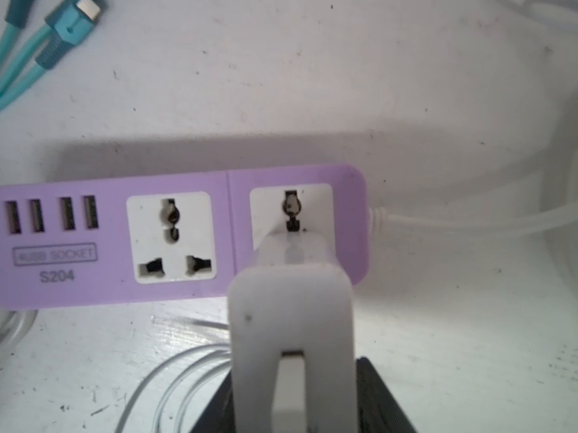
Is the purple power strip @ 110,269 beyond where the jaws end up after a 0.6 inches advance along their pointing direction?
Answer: Yes.
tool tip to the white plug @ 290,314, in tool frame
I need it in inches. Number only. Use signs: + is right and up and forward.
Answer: (-0.1, +1.7, -0.7)
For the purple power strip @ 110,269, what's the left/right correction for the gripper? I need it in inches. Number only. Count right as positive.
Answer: -3.1
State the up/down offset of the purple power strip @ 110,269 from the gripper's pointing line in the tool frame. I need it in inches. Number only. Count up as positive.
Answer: +0.8
